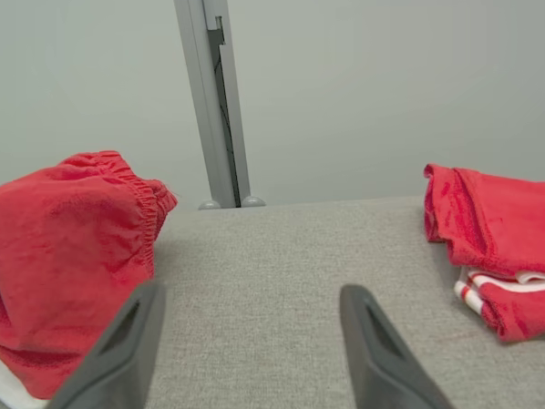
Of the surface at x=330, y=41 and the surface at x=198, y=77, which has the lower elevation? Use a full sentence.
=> The one that's lower is the surface at x=198, y=77.
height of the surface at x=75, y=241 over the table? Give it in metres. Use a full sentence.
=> Measured up from the table, the surface at x=75, y=241 is at 0.071 m.
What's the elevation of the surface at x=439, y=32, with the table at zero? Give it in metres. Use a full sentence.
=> Measured up from the table, the surface at x=439, y=32 is at 0.072 m.
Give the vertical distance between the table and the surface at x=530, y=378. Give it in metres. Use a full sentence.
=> The surface at x=530, y=378 is 0.000 m above the table.
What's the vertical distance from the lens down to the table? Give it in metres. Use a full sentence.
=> The camera is 0.175 m above the table.
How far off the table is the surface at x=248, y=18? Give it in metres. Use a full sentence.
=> Measured up from the table, the surface at x=248, y=18 is at 0.108 m.
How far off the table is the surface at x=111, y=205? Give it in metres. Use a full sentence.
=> The surface at x=111, y=205 is 0.074 m above the table.
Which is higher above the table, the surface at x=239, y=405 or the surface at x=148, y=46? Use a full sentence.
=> The one that's higher is the surface at x=148, y=46.
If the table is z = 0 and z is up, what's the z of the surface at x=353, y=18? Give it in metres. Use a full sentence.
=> Relative to the table, the height of the surface at x=353, y=18 is 0.096 m.
